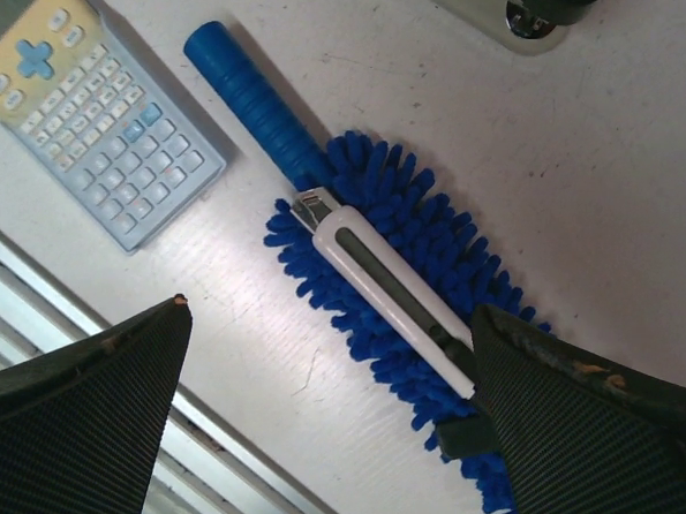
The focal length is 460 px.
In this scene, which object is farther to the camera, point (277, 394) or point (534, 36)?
point (277, 394)

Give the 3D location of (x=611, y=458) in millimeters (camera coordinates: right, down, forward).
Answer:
(45, 33, 76)

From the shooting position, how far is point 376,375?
259 mm

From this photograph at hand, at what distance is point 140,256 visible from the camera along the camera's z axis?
0.269m

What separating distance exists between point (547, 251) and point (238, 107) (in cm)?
19.1

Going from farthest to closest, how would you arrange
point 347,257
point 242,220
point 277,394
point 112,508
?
point 277,394
point 242,220
point 347,257
point 112,508

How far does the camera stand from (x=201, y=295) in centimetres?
27.4

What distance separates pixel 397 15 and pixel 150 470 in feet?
0.765

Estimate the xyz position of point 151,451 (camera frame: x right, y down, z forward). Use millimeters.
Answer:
(-50, 51, 118)

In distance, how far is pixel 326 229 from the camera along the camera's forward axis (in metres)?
0.223

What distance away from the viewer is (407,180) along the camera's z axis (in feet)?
0.775

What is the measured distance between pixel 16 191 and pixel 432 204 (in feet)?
0.777

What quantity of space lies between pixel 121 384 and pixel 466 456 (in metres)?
0.211

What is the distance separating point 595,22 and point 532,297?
153 millimetres

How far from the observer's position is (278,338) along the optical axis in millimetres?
280

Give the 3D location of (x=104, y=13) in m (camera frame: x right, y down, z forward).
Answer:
(-0.126, -0.129, 0.237)

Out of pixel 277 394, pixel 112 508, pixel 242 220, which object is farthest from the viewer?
pixel 277 394

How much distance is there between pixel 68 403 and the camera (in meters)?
0.081

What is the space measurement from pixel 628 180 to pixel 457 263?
0.113 meters

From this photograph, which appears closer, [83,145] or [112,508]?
[112,508]

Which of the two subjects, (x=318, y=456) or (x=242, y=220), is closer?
(x=242, y=220)

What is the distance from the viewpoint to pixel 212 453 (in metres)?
0.299

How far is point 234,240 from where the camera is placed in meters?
0.266
